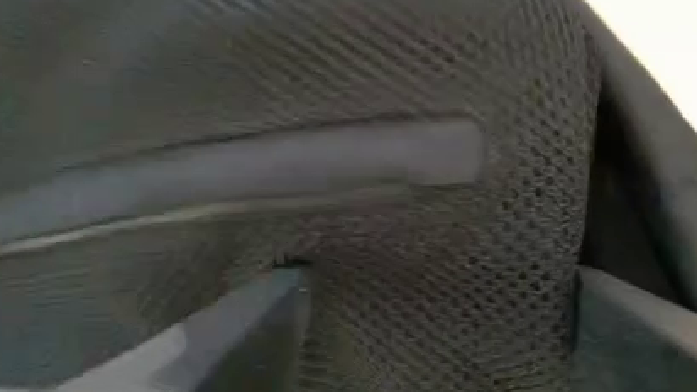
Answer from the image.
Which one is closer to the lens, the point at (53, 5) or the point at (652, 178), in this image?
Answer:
the point at (652, 178)
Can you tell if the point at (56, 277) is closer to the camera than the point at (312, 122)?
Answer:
no
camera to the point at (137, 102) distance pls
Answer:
about 134 mm
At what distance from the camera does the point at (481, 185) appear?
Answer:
about 106 mm
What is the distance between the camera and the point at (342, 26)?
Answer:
about 109 mm
